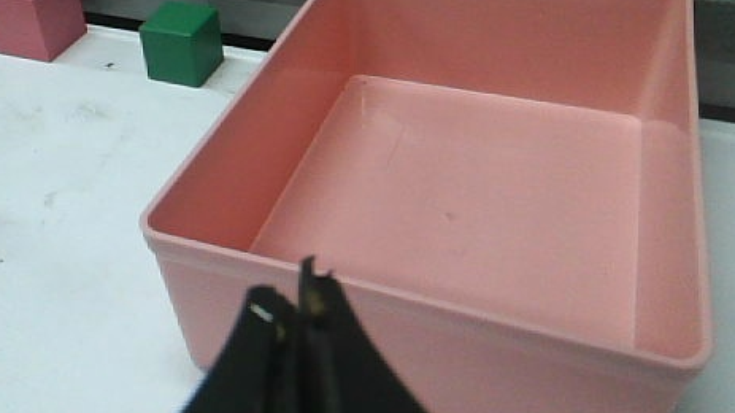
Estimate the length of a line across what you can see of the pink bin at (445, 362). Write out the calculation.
True span ≈ 24.0 cm
Edge pixels: (224, 113), (707, 258)
Span in the image = √((707 − 224)² + (258 − 113)²) = 504 px
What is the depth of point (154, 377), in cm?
41.6
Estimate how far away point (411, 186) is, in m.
0.52
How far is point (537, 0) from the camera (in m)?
0.55
